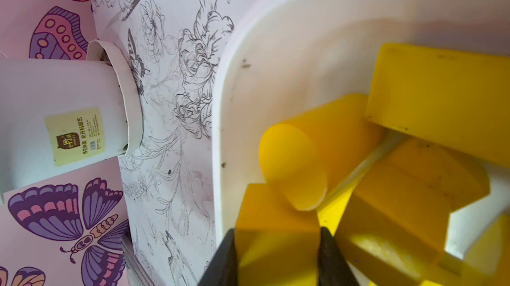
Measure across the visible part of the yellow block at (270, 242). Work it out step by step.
Real size ≈ 3.0 cm
Edges: (234, 241), (318, 245)
Size in the image = √((318 - 234)² + (245 - 241)²) = 84 px
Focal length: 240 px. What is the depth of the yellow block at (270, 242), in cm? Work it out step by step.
Depth = focal length × real size / size in the image = 240 × 3.0 / 84 = 8.6 cm
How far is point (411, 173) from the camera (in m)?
0.095
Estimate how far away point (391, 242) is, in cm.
7.8
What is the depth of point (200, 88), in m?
0.219
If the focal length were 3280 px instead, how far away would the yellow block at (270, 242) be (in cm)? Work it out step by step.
Depth = focal length × real size / size in the image = 3280 × 3.0 / 84 = 117.1 cm
